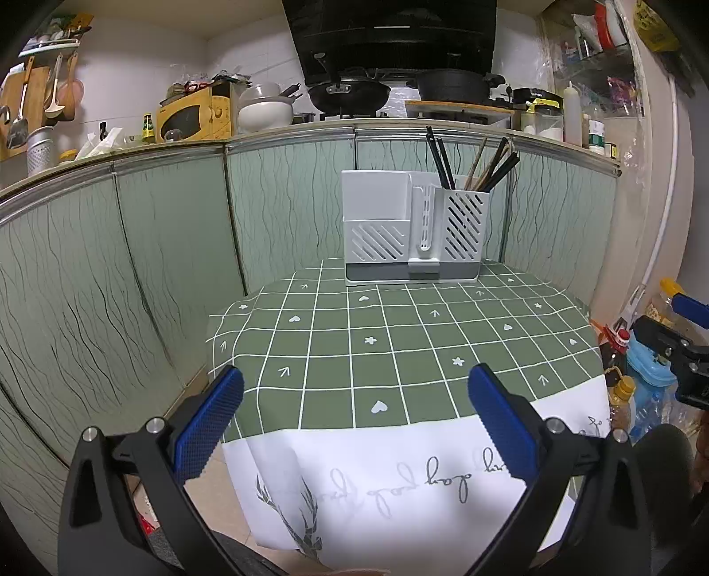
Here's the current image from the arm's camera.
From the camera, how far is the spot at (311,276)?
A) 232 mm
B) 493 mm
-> B
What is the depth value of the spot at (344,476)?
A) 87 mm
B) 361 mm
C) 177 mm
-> C
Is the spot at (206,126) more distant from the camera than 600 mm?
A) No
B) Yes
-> B
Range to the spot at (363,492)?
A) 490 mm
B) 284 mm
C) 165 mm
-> C
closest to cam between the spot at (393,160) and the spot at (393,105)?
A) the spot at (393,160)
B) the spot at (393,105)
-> A
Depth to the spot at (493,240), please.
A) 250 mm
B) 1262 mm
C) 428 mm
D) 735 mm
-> D
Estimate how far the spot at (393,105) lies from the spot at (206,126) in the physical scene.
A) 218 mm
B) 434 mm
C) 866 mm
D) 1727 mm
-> C
